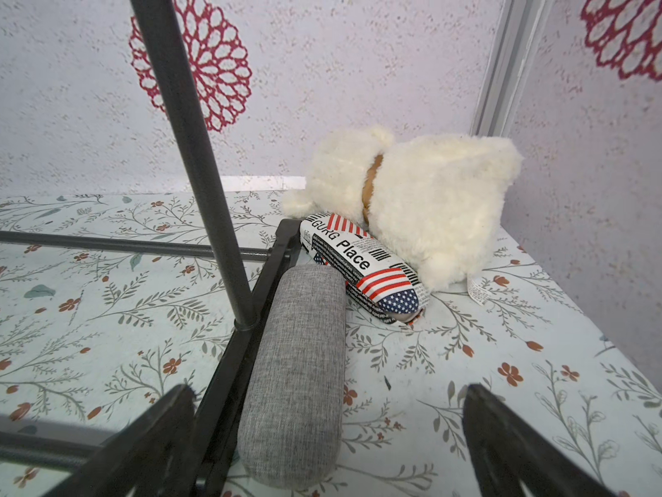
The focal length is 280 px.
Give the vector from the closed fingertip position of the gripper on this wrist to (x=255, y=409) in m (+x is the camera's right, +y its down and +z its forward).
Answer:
(-0.044, 0.038, 0.066)

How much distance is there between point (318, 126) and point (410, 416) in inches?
16.16

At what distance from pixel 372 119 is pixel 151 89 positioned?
0.351 m

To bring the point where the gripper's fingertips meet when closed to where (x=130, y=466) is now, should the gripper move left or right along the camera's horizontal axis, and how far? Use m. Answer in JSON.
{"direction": "left", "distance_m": 0.047}

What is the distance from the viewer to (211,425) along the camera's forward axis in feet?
0.539

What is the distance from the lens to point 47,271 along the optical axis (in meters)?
0.308

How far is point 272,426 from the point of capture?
0.155 m

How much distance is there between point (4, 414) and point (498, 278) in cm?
42.5

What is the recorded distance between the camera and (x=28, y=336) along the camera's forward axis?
0.795 feet

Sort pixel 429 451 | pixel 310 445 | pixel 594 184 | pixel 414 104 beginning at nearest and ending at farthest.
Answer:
pixel 310 445 < pixel 429 451 < pixel 594 184 < pixel 414 104

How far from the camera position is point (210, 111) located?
17.38 inches

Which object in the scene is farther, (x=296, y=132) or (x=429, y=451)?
(x=296, y=132)

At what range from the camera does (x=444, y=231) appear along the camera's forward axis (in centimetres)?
24.1

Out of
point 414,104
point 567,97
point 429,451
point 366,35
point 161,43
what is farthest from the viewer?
point 414,104

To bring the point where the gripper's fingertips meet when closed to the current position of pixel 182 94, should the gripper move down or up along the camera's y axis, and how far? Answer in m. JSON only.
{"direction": "up", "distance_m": 0.116}

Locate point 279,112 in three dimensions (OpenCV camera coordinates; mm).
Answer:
(-85, -208, 449)

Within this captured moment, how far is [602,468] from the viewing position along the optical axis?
0.559 feet

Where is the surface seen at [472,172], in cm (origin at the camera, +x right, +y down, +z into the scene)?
(12.1, -6.1, 23.8)

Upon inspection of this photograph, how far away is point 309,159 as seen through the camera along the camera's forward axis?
1.619 ft

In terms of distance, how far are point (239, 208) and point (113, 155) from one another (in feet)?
0.836

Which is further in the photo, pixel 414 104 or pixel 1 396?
pixel 414 104

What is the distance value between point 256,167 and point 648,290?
51.9cm

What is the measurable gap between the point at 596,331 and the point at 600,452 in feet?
0.348

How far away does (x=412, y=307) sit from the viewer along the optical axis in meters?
0.234

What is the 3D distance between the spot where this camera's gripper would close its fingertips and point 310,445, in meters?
0.074

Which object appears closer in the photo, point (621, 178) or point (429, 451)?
point (429, 451)

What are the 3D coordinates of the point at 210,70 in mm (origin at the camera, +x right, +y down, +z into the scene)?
(-182, -250, 412)
